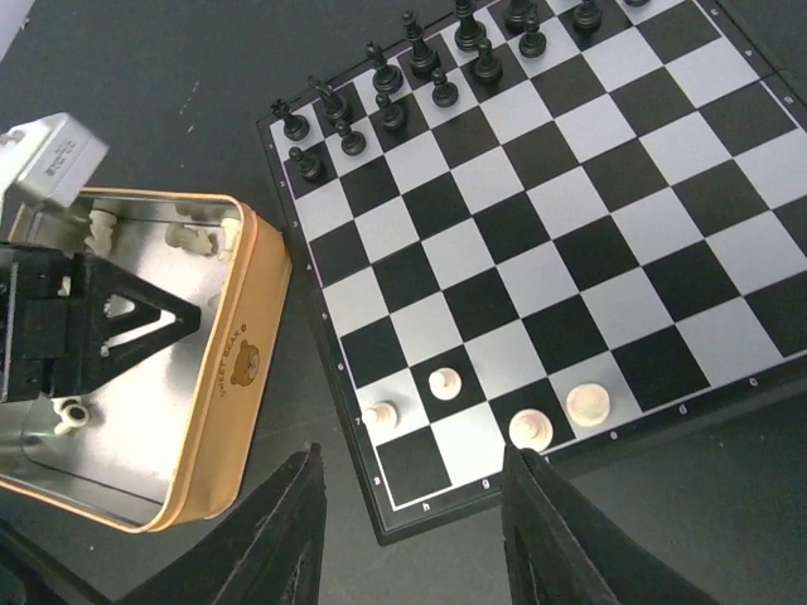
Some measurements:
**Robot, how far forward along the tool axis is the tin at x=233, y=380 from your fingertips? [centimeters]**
15.6 centimeters forward.

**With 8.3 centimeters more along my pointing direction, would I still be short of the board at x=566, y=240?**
yes

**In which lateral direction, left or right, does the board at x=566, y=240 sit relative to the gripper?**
I'd say right.

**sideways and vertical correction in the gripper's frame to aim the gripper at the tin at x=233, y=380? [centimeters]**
The gripper should go 9.8 centimeters left and 8.7 centimeters down.

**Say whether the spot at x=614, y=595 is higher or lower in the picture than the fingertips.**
The spot at x=614, y=595 is lower in the picture.

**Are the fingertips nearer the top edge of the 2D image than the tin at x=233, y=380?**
No.

